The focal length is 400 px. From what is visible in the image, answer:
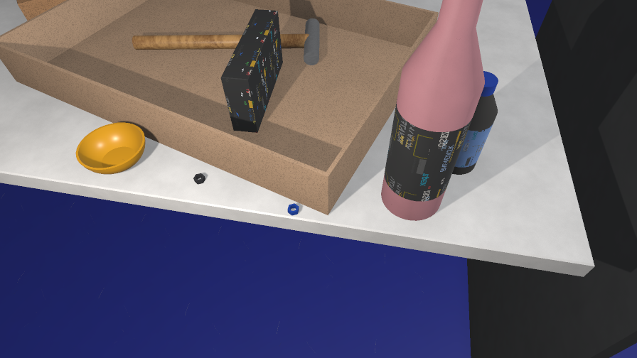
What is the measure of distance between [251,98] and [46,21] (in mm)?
437

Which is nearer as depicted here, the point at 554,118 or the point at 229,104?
the point at 229,104

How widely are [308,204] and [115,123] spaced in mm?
303

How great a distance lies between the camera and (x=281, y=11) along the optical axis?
2.664 ft

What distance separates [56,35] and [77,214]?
3.543 ft

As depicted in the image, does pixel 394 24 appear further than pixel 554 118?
Yes

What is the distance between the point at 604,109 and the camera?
0.68 meters

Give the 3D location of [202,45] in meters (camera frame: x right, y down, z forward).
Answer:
(-0.208, -0.239, 0.720)

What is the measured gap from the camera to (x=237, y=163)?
1.712 ft

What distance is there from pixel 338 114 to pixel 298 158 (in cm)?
10.8

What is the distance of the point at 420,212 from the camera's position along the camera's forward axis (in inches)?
19.00

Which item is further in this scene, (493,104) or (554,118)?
(554,118)

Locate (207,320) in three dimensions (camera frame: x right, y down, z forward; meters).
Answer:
(-0.361, 0.463, 1.315)

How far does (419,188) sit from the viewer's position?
1.465 ft

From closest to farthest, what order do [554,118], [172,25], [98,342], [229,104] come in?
1. [229,104]
2. [554,118]
3. [172,25]
4. [98,342]

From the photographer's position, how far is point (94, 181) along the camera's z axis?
544 mm

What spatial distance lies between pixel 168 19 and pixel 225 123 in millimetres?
348

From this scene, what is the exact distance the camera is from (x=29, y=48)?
26.95 inches

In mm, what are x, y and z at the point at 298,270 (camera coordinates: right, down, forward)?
(-69, 325, 1423)

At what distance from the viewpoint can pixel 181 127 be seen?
1.723 ft

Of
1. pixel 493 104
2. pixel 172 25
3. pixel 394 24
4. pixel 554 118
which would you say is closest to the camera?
pixel 493 104

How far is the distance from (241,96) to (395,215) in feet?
0.85

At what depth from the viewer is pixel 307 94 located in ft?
2.13
